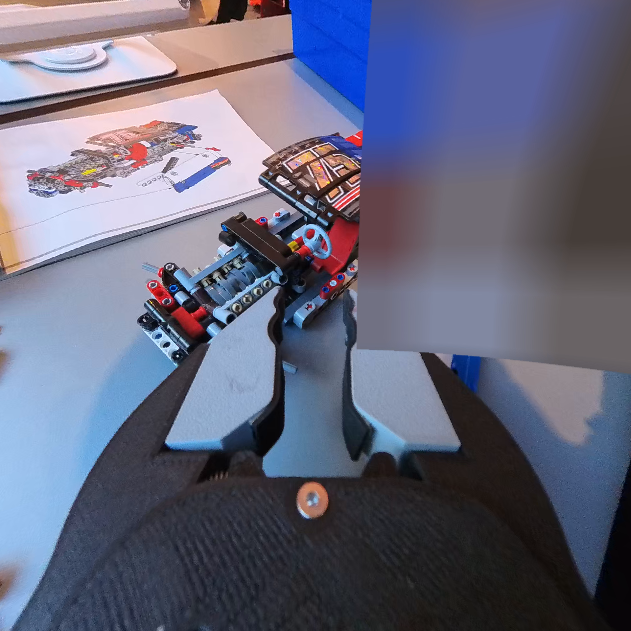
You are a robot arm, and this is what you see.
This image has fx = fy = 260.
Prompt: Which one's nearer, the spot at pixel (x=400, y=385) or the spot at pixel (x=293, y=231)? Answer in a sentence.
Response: The closer one is the spot at pixel (x=400, y=385).

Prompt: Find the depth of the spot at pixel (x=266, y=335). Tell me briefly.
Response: About 9.7 cm from the camera.

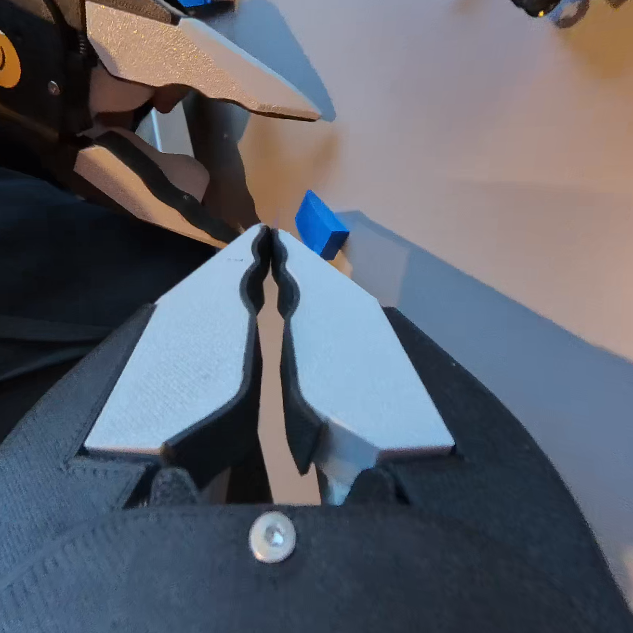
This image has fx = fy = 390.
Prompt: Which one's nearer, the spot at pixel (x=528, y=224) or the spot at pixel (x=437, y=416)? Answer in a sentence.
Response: The closer one is the spot at pixel (x=437, y=416).

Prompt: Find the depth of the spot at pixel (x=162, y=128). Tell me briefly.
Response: About 30.6 cm from the camera.

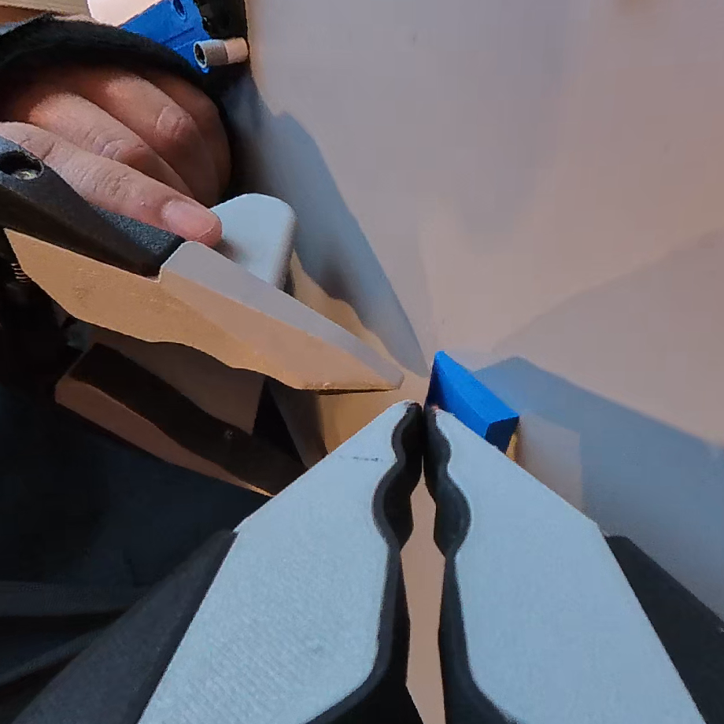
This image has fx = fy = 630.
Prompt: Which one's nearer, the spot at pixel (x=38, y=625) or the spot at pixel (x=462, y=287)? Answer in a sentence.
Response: The closer one is the spot at pixel (x=462, y=287).

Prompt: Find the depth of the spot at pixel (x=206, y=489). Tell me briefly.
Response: About 33.2 cm from the camera.

